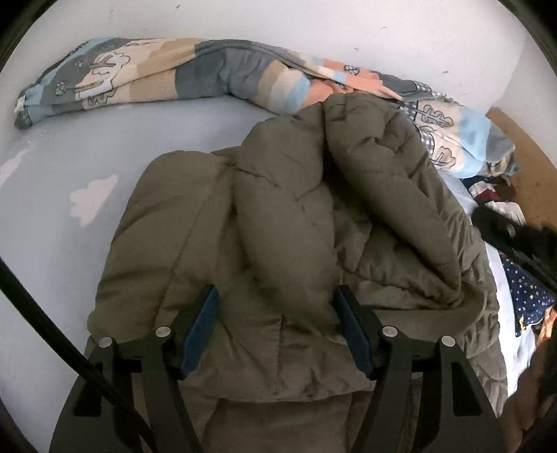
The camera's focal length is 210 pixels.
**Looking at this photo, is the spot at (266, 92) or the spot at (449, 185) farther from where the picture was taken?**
The spot at (449, 185).

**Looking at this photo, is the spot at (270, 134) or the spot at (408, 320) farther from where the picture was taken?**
The spot at (270, 134).

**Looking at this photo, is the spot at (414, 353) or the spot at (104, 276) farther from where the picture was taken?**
The spot at (104, 276).

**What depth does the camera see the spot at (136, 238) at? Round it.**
Approx. 11 cm.

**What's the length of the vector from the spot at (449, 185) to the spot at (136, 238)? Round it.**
Approx. 69 cm.

